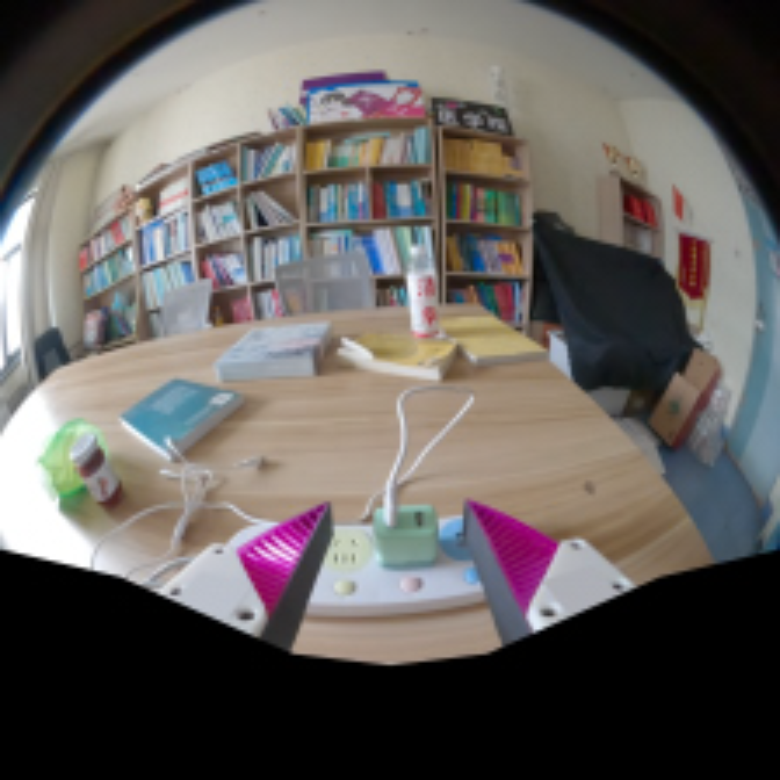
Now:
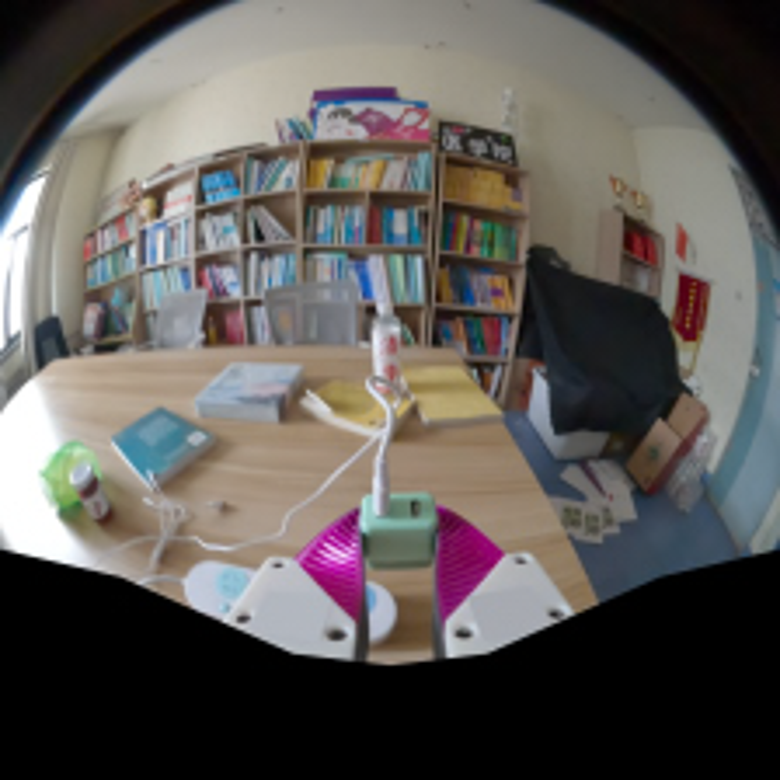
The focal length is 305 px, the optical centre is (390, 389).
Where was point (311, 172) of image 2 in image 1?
[309, 154]
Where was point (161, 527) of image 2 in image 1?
[185, 499]
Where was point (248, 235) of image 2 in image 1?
[250, 220]
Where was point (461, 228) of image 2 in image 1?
[465, 196]
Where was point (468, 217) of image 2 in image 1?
[471, 186]
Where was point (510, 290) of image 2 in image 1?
[519, 255]
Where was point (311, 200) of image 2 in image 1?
[312, 180]
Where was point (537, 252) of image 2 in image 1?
[542, 217]
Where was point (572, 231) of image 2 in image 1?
[572, 196]
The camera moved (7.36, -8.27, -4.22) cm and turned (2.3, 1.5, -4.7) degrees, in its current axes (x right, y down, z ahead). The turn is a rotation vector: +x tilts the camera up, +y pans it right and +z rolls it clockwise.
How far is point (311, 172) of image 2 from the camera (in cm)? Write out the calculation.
In image 1: (309, 154)
Lens distortion: too large to triangulate
Depth by eye ≈ 151.6 cm
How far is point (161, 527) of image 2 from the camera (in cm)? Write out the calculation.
In image 1: (185, 499)
Lens distortion: too large to triangulate
Depth by eye ≈ 30.5 cm
